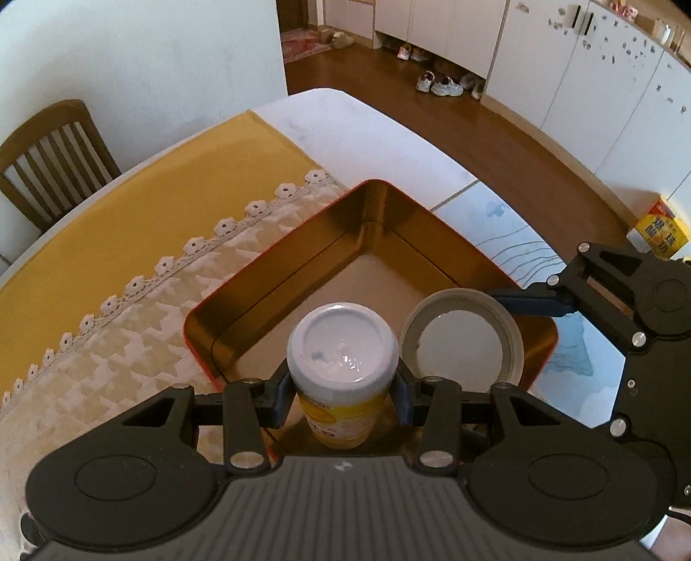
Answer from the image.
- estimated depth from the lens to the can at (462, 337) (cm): 17.0
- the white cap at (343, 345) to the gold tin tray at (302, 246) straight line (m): 0.125
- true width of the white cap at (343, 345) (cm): 4.3
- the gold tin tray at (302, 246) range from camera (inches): 9.2
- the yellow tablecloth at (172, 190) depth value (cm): 31.3
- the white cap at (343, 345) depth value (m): 0.123
